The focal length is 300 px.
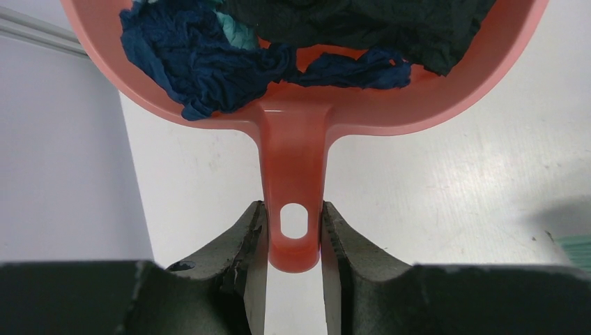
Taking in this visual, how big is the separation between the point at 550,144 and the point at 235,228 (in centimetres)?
40.2

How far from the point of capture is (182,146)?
538mm

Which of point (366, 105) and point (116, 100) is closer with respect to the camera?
point (366, 105)

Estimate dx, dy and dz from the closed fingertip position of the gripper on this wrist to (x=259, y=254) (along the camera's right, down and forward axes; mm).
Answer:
(-11, 8, -53)

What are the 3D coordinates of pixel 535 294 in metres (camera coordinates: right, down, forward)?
(0.025, 0.013, 0.032)

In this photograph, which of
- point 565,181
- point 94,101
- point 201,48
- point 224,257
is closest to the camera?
point 224,257

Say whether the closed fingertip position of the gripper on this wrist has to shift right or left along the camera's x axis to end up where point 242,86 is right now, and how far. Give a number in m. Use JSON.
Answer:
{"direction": "left", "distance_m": 0.019}

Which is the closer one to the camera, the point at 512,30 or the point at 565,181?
the point at 512,30

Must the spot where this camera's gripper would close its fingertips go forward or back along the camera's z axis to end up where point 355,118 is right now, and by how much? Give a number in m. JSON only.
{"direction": "back", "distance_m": 0.038}

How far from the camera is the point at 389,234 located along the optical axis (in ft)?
1.374

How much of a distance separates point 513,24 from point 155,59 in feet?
0.377

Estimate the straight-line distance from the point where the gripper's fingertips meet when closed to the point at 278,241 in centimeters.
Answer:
1.9

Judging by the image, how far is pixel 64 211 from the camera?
0.507 metres

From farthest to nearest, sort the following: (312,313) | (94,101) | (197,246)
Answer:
(94,101) → (197,246) → (312,313)

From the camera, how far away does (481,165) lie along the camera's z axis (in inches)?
14.76

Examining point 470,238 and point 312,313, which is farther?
point 312,313

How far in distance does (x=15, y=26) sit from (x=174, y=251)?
45.1 centimetres

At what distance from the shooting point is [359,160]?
1.405ft

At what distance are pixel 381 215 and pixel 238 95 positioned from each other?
1.159 ft

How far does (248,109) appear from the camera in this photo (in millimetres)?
112

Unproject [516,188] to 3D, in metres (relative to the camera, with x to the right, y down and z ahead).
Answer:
(0.263, 0.021, 0.363)

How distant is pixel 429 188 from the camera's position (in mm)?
397

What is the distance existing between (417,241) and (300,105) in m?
0.356

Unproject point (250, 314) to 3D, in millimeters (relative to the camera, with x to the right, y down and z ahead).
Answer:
(-13, 38, 81)

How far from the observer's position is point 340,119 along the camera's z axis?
111mm

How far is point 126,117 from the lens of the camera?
22.97 inches

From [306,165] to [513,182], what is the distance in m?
0.356
